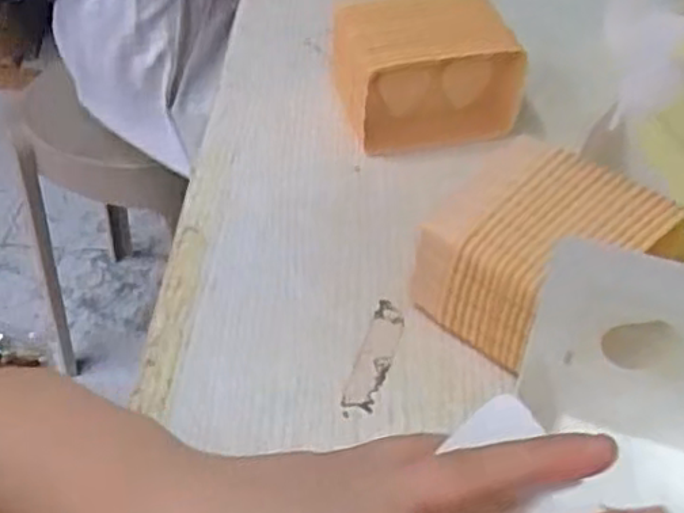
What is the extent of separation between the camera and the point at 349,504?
0.26m

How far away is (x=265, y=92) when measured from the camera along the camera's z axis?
0.58m

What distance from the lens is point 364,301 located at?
1.454ft

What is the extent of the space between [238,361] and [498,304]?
130 millimetres

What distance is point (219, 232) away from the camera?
47.5 cm

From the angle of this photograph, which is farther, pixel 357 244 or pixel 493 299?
pixel 357 244

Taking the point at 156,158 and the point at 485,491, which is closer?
the point at 485,491

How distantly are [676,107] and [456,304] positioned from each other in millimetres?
136

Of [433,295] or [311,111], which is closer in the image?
[433,295]

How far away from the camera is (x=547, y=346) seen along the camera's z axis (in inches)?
14.38

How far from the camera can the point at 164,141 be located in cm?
89.5

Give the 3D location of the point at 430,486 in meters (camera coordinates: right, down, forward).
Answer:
(0.028, 0.073, 0.266)

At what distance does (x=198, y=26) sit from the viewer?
846mm

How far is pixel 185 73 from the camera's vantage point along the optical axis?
85.9 cm

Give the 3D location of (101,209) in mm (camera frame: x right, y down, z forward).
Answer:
(-435, -84, 1504)

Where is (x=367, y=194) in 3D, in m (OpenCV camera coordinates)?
(0.015, -0.037, 0.505)

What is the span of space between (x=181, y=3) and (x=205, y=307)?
0.45 m

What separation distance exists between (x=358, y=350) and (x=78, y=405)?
0.555 feet

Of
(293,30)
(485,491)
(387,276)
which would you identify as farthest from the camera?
(293,30)

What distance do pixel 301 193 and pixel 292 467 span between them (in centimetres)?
25.1

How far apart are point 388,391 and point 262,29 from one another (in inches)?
12.98

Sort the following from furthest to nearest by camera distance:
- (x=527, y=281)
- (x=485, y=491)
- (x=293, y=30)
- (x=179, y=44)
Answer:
(x=179, y=44)
(x=293, y=30)
(x=527, y=281)
(x=485, y=491)

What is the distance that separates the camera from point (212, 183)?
0.51 metres
